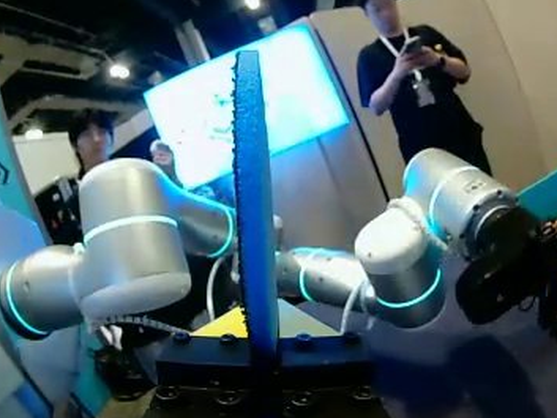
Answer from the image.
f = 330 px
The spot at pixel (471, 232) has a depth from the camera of 317 millimeters.
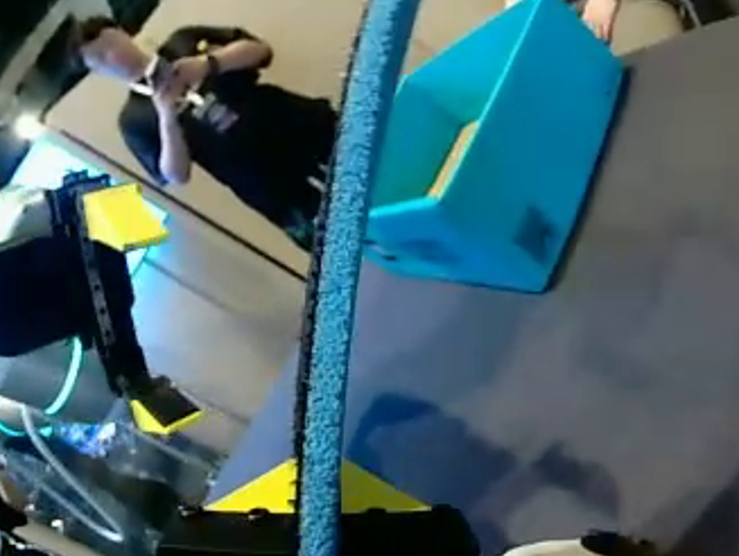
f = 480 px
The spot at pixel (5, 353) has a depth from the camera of 222 millimeters.
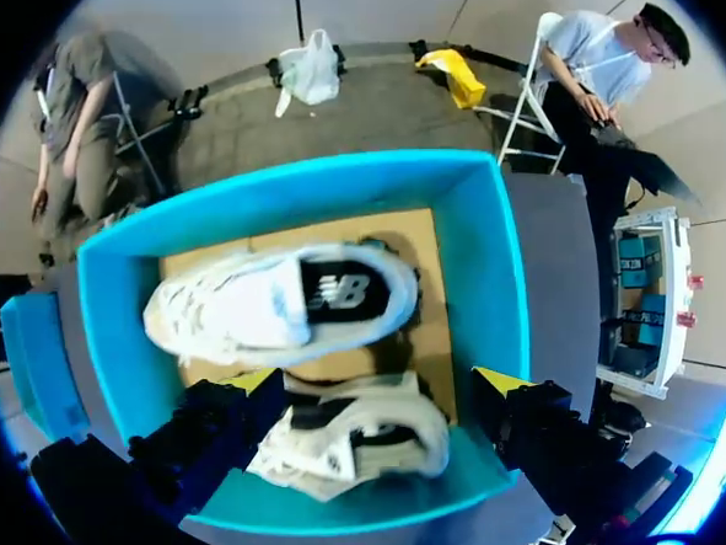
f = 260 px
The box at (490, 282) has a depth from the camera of 189 millimeters.
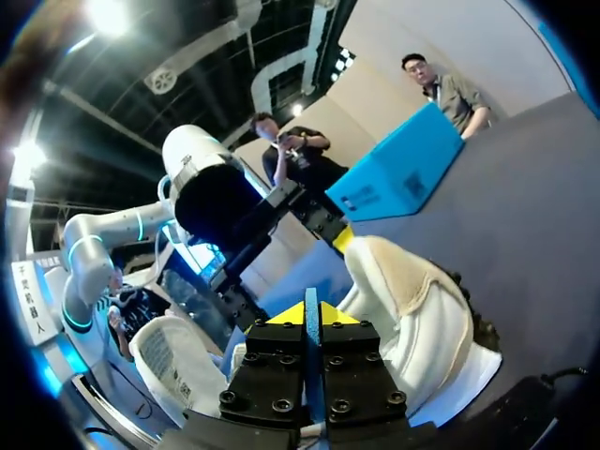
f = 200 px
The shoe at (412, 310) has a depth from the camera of 68 millimeters.
